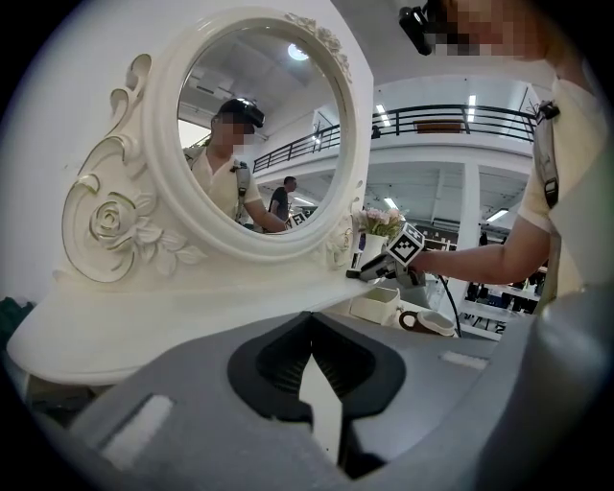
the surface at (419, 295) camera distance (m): 0.77
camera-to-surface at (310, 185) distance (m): 4.07
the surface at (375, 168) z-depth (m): 2.55
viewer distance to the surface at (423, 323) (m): 0.25
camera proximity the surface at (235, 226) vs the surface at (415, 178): surface at (235, 226)
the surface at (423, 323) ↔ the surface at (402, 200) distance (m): 4.80
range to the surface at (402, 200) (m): 3.97
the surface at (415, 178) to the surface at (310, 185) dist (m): 2.73
